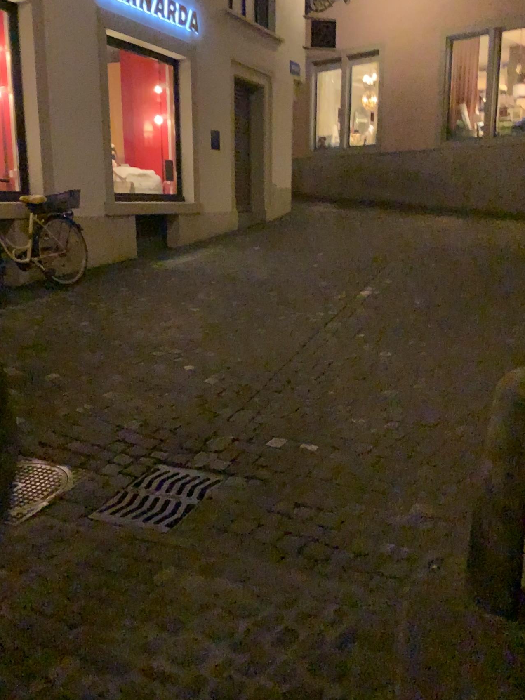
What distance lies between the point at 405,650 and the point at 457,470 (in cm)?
113

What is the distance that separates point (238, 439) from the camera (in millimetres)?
3283

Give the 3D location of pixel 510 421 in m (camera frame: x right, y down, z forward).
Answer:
(0.69, 0.20, 1.83)

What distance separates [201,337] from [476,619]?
328 cm

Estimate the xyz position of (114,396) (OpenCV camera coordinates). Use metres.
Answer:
(-0.86, 0.27, 3.82)

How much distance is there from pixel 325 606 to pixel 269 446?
1233 millimetres

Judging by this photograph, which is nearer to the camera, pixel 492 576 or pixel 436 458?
pixel 492 576

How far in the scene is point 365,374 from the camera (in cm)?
402

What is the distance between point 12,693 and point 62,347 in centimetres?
309

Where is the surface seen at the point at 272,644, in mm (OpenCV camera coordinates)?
(28, 828, 1873)

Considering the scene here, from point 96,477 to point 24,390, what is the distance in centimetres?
116

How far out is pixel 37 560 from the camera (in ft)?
7.72

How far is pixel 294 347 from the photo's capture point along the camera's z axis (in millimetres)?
4626

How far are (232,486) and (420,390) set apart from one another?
4.52ft

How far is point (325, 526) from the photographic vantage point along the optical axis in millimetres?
2468

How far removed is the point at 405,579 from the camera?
210cm

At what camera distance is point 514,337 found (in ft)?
14.5

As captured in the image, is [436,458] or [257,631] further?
[436,458]

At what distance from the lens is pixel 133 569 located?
89.5 inches

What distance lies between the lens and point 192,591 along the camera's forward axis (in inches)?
83.9
